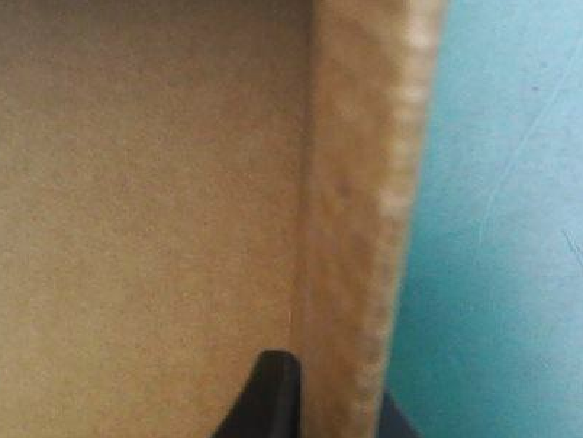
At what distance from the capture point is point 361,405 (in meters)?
0.077

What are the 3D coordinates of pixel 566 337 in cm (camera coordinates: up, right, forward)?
(-3.1, 7.3, 18.9)

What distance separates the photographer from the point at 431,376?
19.6 centimetres

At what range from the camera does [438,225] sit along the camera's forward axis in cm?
21.0

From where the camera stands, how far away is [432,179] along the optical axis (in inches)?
8.47

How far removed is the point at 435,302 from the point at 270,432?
0.119m

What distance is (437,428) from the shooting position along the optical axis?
190 millimetres

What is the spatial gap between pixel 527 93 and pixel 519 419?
9.6cm

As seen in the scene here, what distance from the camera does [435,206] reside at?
0.212m

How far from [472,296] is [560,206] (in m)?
0.036

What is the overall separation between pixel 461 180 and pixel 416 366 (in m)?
0.056

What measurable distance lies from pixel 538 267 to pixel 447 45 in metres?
0.080

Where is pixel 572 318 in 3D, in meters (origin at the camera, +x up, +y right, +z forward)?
(-0.027, 0.075, 0.191)

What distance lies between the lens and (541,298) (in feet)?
0.639

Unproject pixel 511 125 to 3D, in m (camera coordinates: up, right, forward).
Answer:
(0.028, 0.066, 0.214)

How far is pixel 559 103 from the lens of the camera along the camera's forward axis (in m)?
0.212

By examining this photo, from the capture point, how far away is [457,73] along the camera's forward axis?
0.738 feet
